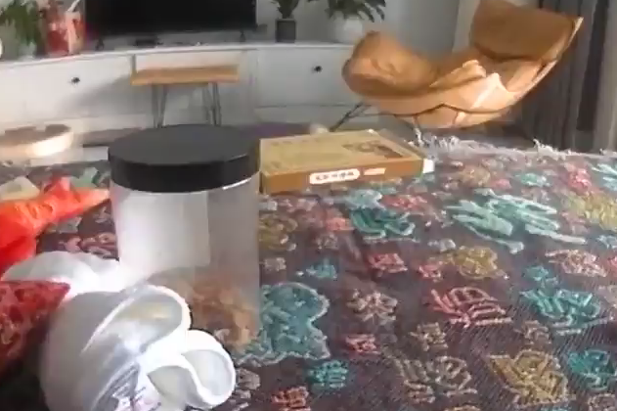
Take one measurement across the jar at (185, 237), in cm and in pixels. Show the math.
True size ≈ 7.9 cm
Edges: (117, 237), (257, 237)
Size in the image = 257 − 117 = 140 px
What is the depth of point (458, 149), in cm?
76.4
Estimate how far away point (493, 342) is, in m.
0.380
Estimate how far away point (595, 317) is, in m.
0.403
